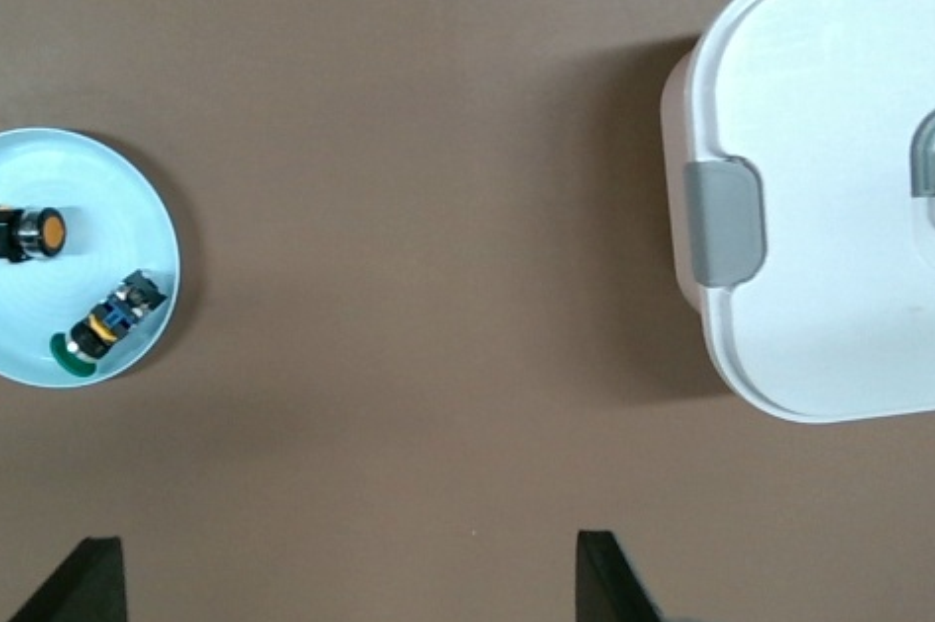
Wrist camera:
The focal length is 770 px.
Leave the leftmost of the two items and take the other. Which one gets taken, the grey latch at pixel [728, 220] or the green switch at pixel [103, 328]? the grey latch
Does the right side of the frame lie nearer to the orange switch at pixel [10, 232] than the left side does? no
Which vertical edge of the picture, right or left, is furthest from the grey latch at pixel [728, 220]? left
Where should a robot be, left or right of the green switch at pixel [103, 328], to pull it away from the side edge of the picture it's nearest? right
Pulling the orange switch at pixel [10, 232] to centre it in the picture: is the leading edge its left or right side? right
